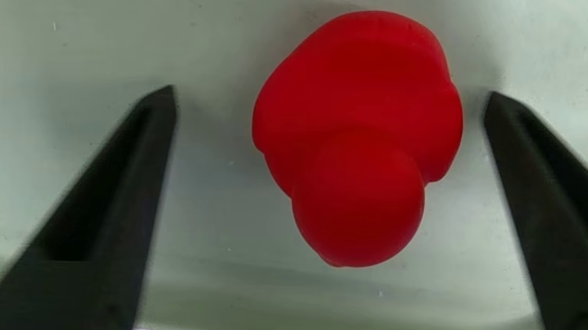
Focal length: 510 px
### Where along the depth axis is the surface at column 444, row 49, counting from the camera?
Depth: 4.8 inches.

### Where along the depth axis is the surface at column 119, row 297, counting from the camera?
Depth: 3.1 inches.

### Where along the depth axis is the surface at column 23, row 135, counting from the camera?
Depth: 5.2 inches.

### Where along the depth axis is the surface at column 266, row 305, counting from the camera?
Depth: 6.2 inches.

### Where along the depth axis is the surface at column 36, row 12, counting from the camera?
Depth: 4.6 inches.

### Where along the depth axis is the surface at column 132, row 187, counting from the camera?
Depth: 3.5 inches.

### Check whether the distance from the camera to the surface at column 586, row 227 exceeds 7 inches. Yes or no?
No

